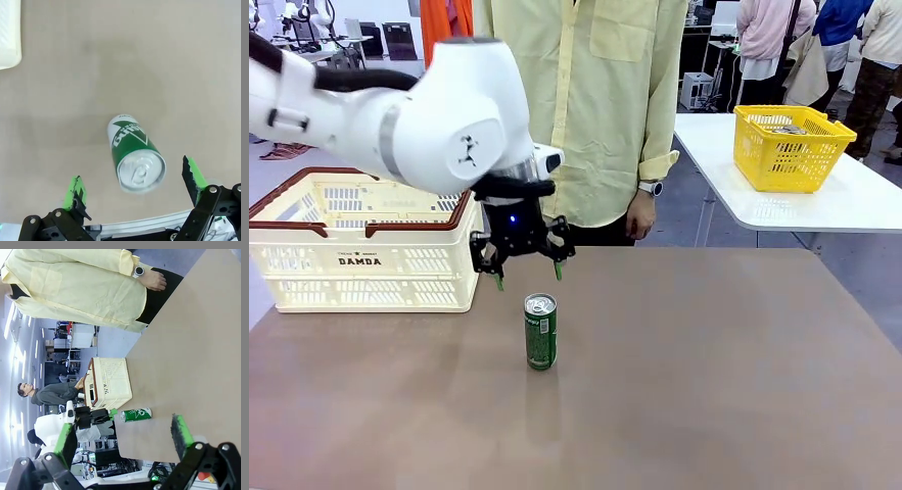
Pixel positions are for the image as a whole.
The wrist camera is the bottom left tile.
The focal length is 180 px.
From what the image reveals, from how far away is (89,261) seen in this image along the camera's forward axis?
568mm

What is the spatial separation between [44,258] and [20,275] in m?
0.119

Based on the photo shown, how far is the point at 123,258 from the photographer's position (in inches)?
21.89

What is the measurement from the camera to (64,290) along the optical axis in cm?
64.4

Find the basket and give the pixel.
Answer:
[111,379]

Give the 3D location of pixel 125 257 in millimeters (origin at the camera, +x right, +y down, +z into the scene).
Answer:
(15, -389, 554)

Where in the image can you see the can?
[136, 414]

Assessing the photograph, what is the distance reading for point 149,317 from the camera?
0.810m

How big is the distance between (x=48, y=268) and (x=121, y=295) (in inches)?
12.22

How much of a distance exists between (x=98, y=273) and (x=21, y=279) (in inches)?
12.10

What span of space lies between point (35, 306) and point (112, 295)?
33.2 centimetres

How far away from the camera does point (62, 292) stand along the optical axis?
650 mm

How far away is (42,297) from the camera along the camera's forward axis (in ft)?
2.141

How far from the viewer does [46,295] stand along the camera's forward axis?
643 millimetres

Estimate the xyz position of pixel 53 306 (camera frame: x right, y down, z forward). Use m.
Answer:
(-0.270, -0.257, 0.678)

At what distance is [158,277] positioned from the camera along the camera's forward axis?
660 millimetres
